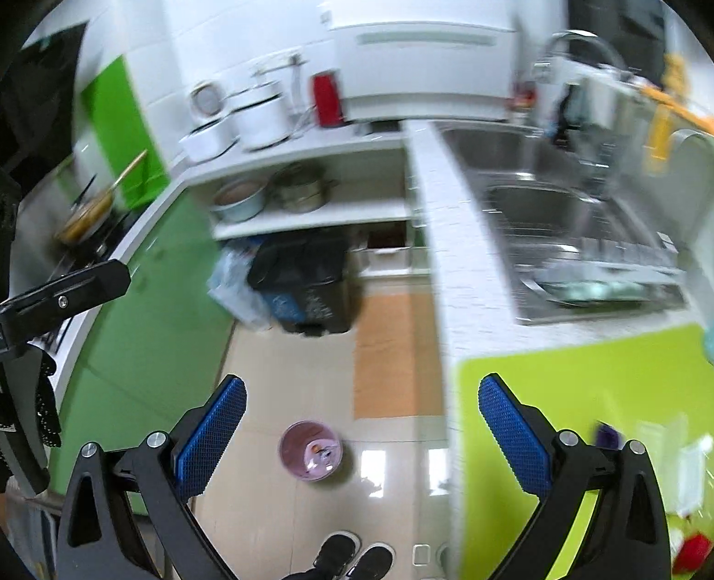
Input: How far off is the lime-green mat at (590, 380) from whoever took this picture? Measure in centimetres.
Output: Looking through the camera, the lime-green mat at (590, 380) is about 22.2 centimetres away.
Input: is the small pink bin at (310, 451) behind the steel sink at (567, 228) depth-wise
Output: Yes.
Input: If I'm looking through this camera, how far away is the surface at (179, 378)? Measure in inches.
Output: From the viewpoint of this photo, the surface at (179, 378) is 36.8 inches away.
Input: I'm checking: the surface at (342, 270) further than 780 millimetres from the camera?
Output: Yes.
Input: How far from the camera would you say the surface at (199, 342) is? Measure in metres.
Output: The surface at (199, 342) appears at a camera distance of 1.095 metres.
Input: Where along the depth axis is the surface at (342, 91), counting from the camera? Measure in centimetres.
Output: Seen from the camera, the surface at (342, 91) lies at a depth of 72.0 centimetres.
